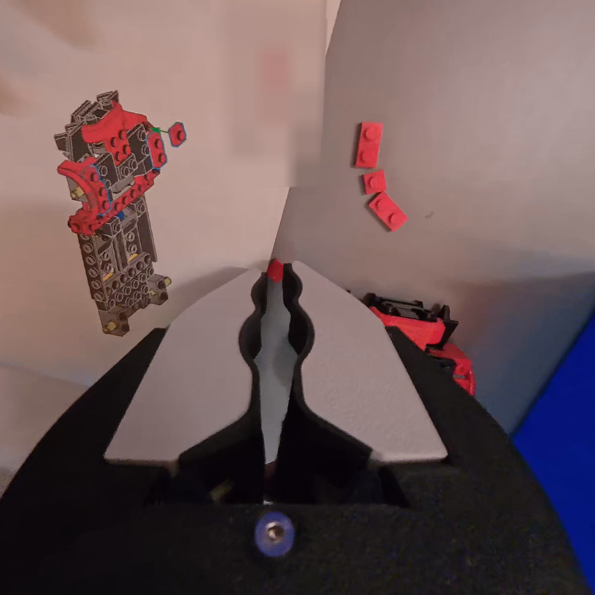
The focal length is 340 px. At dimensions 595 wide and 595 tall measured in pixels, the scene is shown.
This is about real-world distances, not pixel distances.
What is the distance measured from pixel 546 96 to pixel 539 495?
0.461 ft

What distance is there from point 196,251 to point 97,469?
0.317ft

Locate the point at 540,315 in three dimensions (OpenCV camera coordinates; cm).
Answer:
(11.0, 0.8, 16.3)

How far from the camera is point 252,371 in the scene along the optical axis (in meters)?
0.080

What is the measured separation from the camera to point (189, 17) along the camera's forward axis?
118 mm

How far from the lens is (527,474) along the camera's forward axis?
0.206 feet

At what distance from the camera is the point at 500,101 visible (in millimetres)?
133

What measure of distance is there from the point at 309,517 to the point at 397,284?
11.9 cm

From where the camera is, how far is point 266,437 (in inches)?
7.22

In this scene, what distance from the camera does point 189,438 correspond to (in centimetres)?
6.6

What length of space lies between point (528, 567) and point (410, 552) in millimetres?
18

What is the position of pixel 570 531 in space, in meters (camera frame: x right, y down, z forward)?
(0.102, 0.089, 0.136)

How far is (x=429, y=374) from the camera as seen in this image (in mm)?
82

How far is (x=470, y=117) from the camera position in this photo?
13.5 cm

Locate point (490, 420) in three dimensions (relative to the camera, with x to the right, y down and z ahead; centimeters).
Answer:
(3.9, 2.5, 7.2)

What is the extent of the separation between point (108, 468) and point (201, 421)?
18mm

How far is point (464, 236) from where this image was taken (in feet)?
0.493
